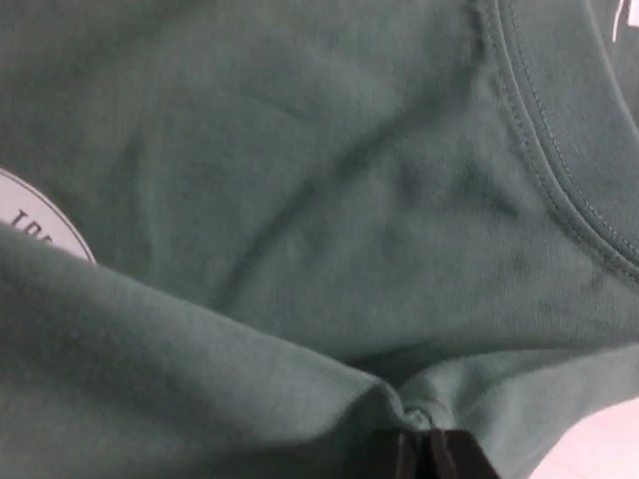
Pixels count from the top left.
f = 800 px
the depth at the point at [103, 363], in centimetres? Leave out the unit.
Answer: 14.0
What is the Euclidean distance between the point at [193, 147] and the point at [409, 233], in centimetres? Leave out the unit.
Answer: 5.4
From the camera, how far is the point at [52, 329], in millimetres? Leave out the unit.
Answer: 139
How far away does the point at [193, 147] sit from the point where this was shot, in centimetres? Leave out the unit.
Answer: 18.6
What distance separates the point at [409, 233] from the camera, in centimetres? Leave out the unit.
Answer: 19.2
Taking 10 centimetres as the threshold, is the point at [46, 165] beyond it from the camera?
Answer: Yes
